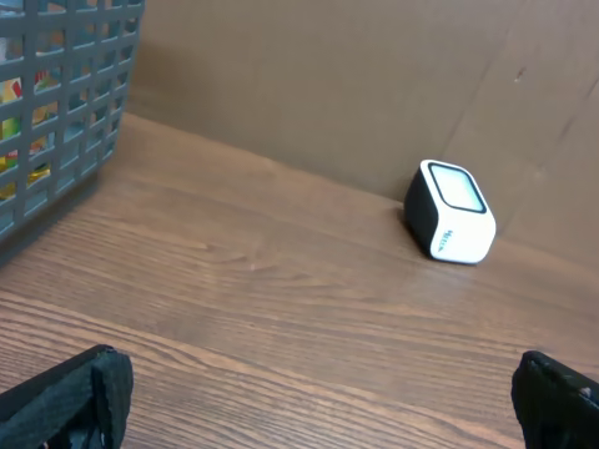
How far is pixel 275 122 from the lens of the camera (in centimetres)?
60.9

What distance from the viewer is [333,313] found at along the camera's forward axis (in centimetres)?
36.9

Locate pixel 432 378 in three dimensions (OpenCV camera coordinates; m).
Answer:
(0.112, 0.130, 0.335)

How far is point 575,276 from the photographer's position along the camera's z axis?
59.1 cm

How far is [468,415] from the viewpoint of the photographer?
0.312m

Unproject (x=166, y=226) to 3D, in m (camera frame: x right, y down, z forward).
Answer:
(-0.130, 0.002, 0.406)

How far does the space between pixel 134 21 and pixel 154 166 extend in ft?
0.630

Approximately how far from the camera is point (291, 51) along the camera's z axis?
0.558 metres

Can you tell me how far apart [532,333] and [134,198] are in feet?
1.483

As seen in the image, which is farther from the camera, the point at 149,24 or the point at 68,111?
the point at 149,24

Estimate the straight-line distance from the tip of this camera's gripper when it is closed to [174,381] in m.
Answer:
0.205

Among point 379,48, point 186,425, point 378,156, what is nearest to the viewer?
point 186,425

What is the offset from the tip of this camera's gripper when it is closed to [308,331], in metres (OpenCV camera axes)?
(0.005, 0.056, 0.246)

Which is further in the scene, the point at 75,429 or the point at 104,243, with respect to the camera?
the point at 104,243

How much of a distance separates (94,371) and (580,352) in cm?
50.4

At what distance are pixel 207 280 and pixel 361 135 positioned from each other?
1.133ft

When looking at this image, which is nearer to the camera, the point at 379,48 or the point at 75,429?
the point at 75,429

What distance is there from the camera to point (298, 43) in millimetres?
551

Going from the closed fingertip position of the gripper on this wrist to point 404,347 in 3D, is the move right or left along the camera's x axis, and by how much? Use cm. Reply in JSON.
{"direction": "right", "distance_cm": 9.1}

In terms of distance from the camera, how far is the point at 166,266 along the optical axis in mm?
357

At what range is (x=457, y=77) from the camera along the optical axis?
54.0 cm

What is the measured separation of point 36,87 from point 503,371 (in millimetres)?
430

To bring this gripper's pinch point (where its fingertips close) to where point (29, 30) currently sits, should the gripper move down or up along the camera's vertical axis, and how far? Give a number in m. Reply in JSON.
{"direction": "up", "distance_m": 0.137}

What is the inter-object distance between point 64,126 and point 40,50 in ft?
0.190

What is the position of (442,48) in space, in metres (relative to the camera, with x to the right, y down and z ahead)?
(0.189, -0.233, 0.525)

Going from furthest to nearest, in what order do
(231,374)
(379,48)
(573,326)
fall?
(379,48)
(573,326)
(231,374)

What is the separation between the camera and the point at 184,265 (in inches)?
14.41
